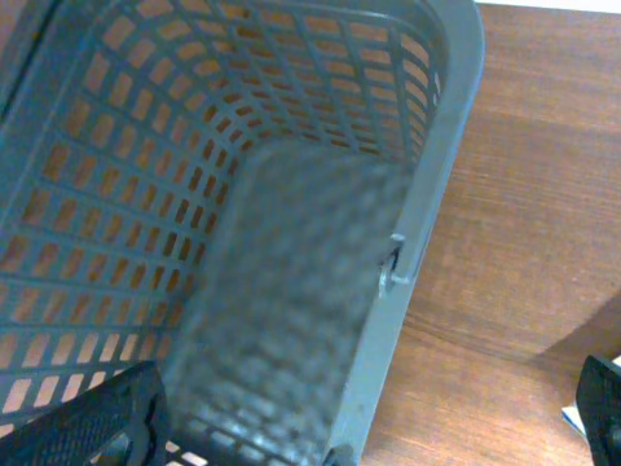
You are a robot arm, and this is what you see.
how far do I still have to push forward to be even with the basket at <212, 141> 38.8 centimeters.
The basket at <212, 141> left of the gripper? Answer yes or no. Yes.
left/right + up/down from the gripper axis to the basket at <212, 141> Left by 17.6 centimeters / down by 4.0 centimeters.
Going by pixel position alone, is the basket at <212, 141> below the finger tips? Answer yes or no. No.
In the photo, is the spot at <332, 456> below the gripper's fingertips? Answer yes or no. Yes.
